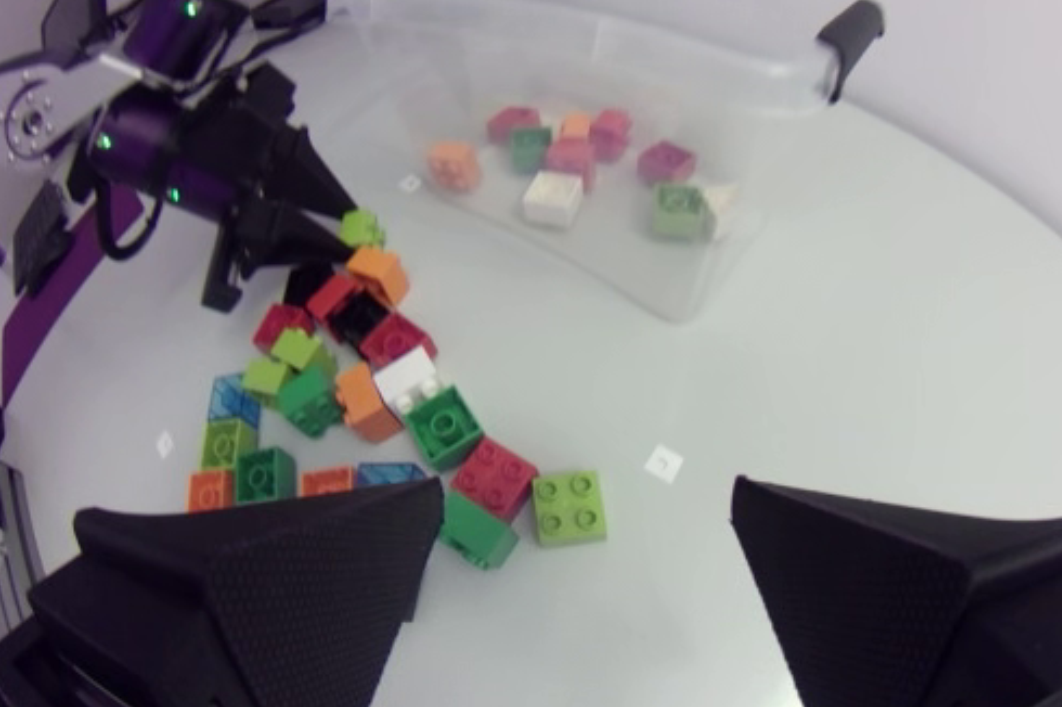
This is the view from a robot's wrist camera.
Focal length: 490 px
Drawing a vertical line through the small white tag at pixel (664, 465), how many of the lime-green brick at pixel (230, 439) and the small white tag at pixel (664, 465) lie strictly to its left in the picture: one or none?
one
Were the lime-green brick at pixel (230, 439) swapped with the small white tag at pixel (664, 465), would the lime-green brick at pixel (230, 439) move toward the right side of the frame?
yes
